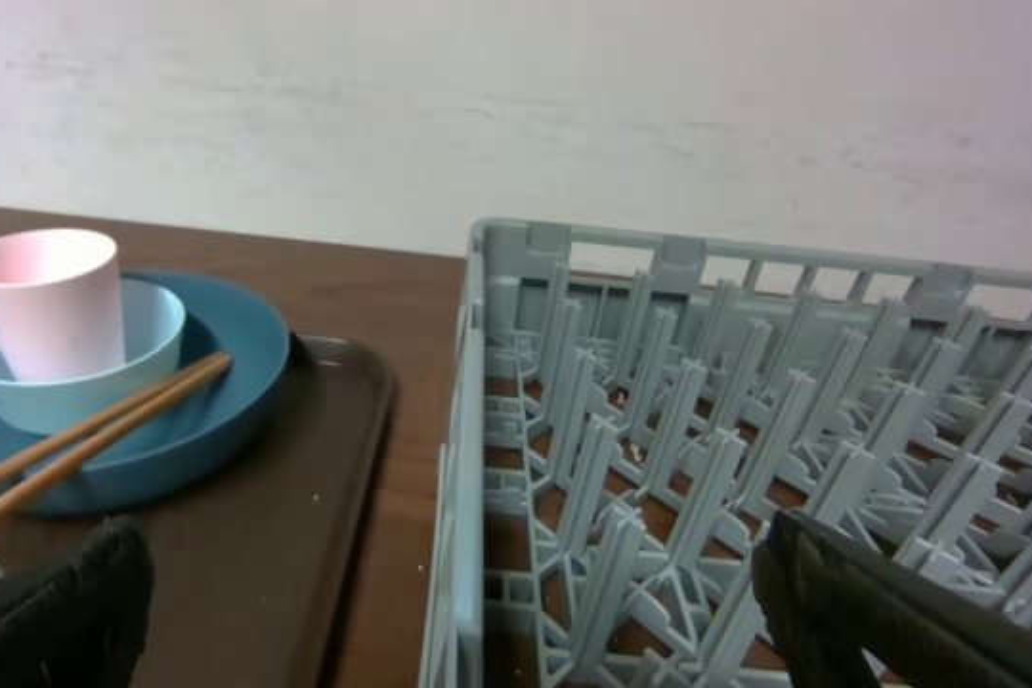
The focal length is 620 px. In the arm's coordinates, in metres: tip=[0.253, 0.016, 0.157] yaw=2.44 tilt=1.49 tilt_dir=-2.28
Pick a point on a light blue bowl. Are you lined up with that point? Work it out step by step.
Light blue bowl: at (151, 327)
Going straight down, the gripper lands: below the picture
Gap right in the picture ~ -0.176 m
Gap up in the picture ~ 0.274 m
Picture right, in the arm's axes = (cos(yaw), sin(yaw)) = (cos(2.44), sin(2.44)) = (-0.764, 0.645)
Picture up, in the arm's axes = (-sin(yaw), cos(yaw)) = (-0.645, -0.764)
Move = gap right * picture right + gap up * picture up = -0.176 * (-0.764, 0.645) + 0.274 * (-0.645, -0.764) = (-0.042, -0.323) m
Goal = tip + move = (0.253, 0.016) + (-0.042, -0.323) = (0.211, -0.307) m
Distance to move = sqrt((-0.042)**2 + (-0.323)**2) = 0.326 m
Lined up (within 0.02 m)? 0.326 >= 0.02, so no
